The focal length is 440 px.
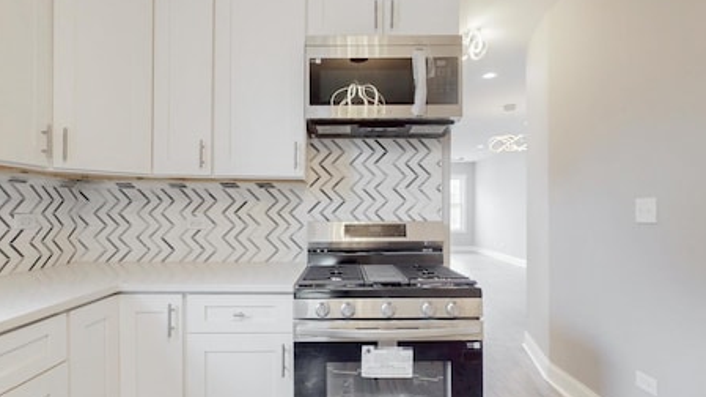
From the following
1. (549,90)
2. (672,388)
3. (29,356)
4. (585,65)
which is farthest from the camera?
(549,90)

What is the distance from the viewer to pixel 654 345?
2.17 metres

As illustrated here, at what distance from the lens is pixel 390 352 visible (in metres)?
1.74

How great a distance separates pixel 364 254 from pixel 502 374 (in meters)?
1.72

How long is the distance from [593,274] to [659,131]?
0.92 metres

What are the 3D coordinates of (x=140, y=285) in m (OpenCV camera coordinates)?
(-0.89, 0.37, 1.82)

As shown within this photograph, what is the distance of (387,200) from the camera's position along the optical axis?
8.10 ft

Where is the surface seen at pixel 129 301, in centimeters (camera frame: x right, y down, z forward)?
(-93, 43, 181)

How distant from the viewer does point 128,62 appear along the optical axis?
2081 millimetres

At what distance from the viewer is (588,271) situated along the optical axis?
8.98ft

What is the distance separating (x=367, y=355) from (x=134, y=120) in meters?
1.52

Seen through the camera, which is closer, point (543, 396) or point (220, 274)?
point (220, 274)

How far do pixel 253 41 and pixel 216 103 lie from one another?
357 mm

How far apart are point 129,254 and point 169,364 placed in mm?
878

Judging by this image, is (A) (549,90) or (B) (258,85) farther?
(A) (549,90)

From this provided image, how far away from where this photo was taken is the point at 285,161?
220cm

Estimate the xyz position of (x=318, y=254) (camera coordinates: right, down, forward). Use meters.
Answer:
(-0.19, 0.30, 2.37)

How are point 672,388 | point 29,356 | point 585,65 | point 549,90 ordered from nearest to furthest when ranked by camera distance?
point 29,356 → point 672,388 → point 585,65 → point 549,90

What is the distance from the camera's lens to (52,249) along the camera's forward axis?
226cm

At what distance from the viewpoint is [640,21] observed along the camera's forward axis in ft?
7.69

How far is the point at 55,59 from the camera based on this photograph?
185cm

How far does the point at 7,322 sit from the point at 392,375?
1.29 meters

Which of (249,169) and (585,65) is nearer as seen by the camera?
(249,169)
